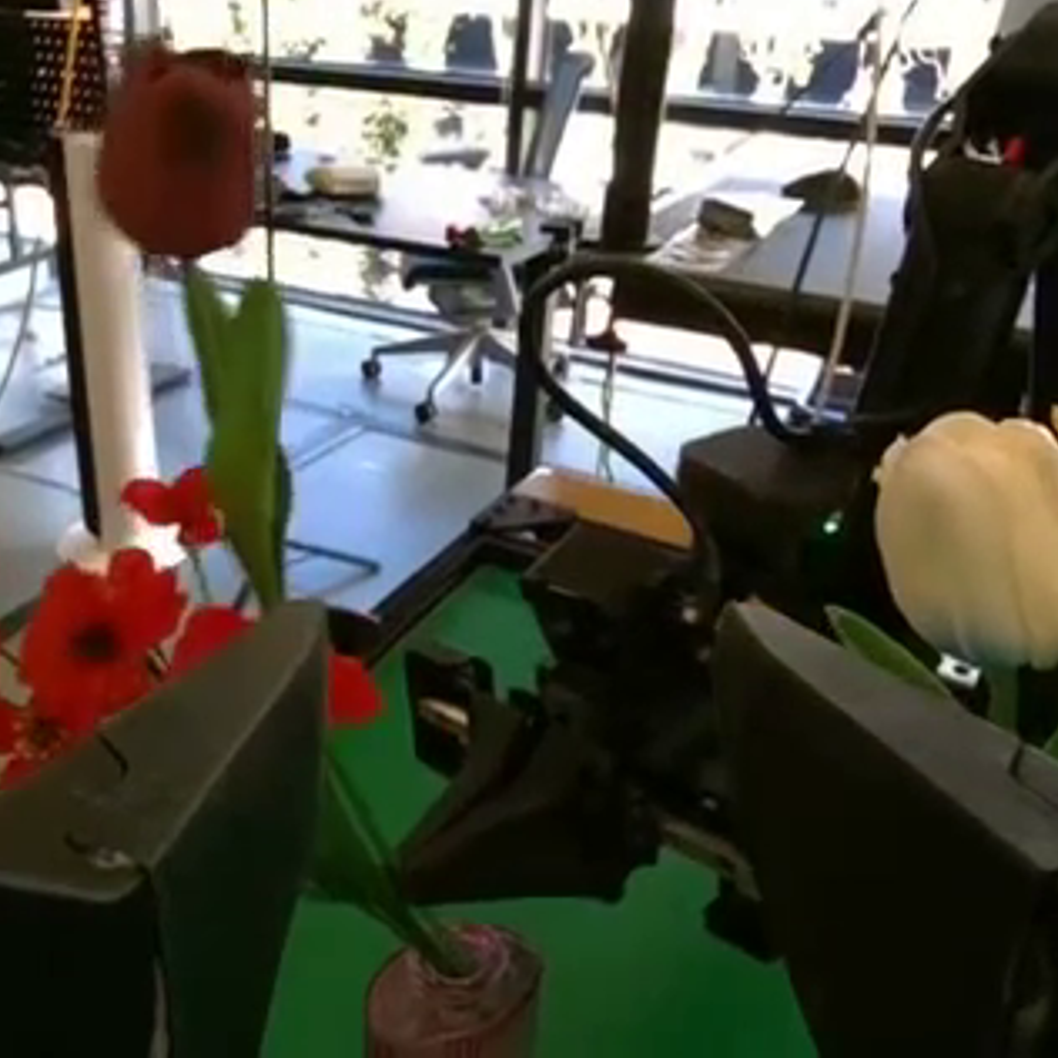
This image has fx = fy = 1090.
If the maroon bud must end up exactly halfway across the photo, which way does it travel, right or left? Right.
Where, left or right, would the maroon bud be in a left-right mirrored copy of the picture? Right.
